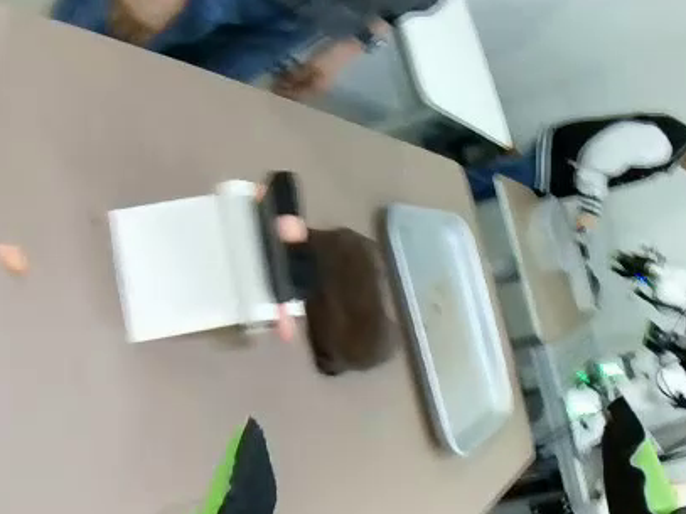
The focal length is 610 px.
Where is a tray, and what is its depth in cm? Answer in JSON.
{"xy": [449, 315], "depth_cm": 94.4}
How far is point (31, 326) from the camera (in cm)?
35.3
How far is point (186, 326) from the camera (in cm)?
43.3
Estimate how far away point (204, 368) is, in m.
0.482
